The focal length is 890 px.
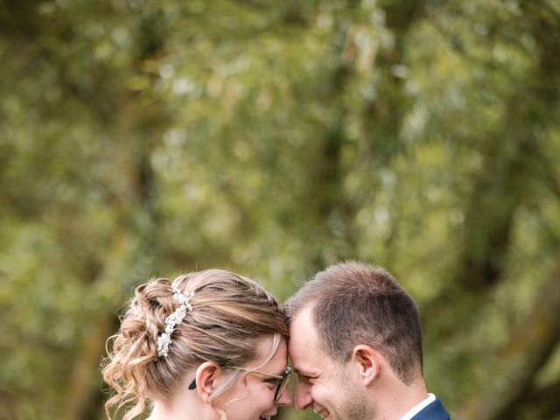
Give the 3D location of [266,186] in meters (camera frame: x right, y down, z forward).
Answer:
(-0.10, -0.17, 6.36)

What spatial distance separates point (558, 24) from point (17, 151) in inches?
181

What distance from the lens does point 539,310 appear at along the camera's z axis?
6.55 metres

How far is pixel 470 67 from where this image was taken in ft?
17.3

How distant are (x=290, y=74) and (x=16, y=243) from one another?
3250 millimetres

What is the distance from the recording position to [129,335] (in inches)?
127

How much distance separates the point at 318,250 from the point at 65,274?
3504 mm

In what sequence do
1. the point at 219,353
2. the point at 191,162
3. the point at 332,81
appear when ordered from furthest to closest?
the point at 191,162, the point at 332,81, the point at 219,353

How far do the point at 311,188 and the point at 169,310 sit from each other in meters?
3.03

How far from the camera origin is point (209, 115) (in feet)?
18.1

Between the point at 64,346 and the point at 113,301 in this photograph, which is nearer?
the point at 113,301

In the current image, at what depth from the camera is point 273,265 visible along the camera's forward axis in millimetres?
5410

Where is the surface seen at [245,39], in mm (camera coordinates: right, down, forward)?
(-214, -1052, 5496)

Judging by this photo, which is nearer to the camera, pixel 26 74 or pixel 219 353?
pixel 219 353

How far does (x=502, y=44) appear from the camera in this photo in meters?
5.58

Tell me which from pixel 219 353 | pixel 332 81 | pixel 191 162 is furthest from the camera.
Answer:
pixel 191 162

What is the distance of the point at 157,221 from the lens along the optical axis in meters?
7.08

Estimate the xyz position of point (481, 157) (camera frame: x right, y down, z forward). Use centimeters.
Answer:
(156, -40, 687)

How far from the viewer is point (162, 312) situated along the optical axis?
10.3 ft

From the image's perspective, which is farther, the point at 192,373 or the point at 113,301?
the point at 113,301

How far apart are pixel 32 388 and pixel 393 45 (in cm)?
506

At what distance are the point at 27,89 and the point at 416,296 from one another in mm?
3403

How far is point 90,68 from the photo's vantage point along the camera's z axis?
676 centimetres
